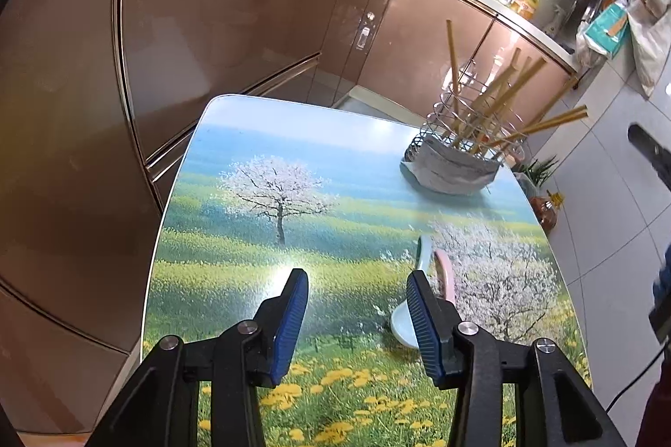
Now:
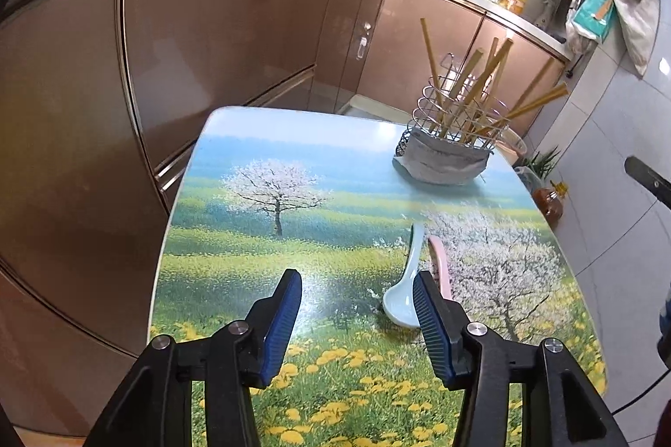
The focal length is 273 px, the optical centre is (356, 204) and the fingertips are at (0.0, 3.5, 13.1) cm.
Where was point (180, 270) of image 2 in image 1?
[174, 280]
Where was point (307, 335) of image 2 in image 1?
[311, 354]
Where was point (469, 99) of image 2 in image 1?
[490, 112]
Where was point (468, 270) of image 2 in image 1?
[472, 287]
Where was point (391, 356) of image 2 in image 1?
[395, 375]
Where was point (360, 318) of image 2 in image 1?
[365, 336]
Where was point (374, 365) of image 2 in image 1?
[378, 384]
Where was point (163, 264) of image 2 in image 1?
[155, 271]
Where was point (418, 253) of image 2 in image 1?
[425, 268]
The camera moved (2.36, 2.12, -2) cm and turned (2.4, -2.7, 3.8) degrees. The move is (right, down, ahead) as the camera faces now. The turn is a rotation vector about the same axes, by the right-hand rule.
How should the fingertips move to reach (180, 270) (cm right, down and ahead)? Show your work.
Match in image 1: (174, 280)
Lens distortion: too large to triangulate
Estimated depth ≈ 22.0 cm
Right of the camera ≈ -17.2 cm
Down from the camera ≈ 6.5 cm
From the fingertips = (right, down, depth) - fingertips = (-17.2, 6.5, 22.0) - (0.0, 3.5, 13.1) = (-17.2, 3.0, 8.9) cm
Would closing now pinch that exact spot? no
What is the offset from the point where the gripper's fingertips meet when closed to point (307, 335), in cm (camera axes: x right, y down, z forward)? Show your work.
Match in image 1: (311, 354)
Lens distortion: too large to triangulate
Estimated depth ≈ 21.9 cm
Right of the camera ≈ -4.4 cm
Down from the camera ≈ 11.6 cm
From the fingertips = (right, down, depth) - fingertips = (-4.4, 11.6, 21.9) - (0.0, 3.5, 13.1) = (-4.4, 8.1, 8.8) cm
Would closing now pinch that exact spot? no
